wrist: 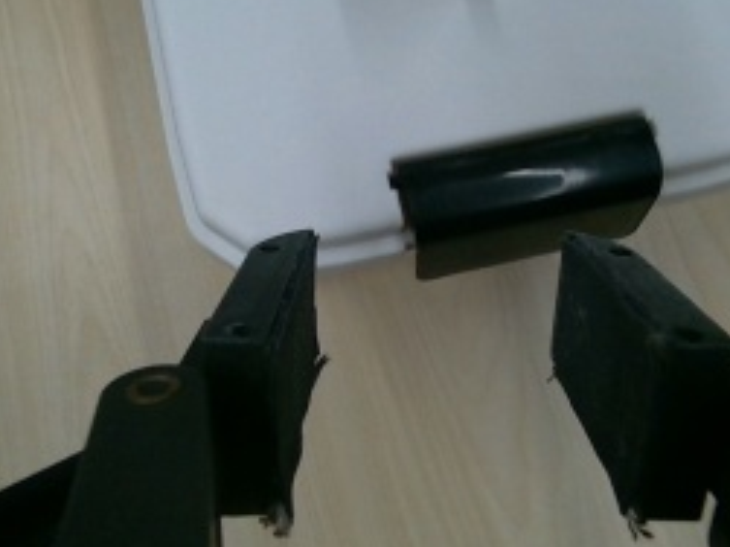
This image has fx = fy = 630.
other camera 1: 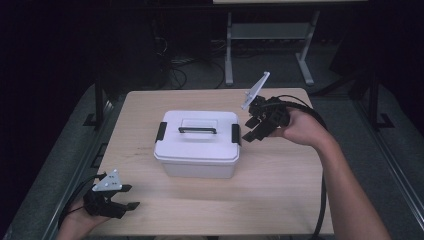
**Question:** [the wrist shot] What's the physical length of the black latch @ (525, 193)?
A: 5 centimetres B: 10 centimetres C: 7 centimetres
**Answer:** C

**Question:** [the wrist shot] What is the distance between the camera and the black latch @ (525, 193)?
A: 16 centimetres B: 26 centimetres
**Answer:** A

